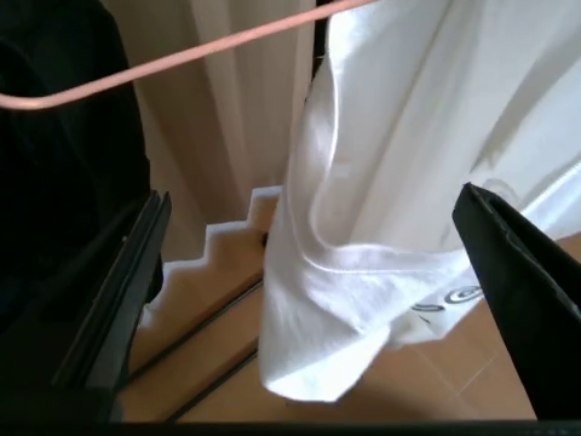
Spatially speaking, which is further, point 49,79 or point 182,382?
point 182,382

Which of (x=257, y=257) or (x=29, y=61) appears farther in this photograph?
(x=257, y=257)

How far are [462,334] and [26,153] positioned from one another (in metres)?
1.165

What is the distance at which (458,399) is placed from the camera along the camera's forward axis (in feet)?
3.451

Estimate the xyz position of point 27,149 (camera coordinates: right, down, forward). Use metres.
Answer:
(-0.214, -0.056, 0.312)

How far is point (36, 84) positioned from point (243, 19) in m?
0.499

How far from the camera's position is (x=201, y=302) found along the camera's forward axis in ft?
4.034

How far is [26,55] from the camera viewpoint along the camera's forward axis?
0.917 ft

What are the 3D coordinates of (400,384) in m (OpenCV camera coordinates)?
(0.304, 0.462, 1.083)

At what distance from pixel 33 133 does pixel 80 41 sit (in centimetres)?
11.4

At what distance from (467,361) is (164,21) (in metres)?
1.116

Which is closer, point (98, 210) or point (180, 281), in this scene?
point (98, 210)

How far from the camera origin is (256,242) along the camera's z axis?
4.349 ft

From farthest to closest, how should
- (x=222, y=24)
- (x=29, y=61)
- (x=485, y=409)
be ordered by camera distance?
(x=485, y=409) > (x=222, y=24) > (x=29, y=61)

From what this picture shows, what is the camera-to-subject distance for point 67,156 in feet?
1.032

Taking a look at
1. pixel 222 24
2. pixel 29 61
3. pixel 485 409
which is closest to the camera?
pixel 29 61

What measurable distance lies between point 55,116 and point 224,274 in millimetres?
1007

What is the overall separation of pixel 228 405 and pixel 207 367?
0.120 meters

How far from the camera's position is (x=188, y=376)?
1.127 m

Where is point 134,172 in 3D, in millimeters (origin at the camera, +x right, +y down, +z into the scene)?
(-174, -51, 434)

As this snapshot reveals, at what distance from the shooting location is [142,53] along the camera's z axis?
0.654 m

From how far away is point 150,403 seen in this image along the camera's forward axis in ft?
3.611

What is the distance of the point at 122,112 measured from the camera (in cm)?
41.7
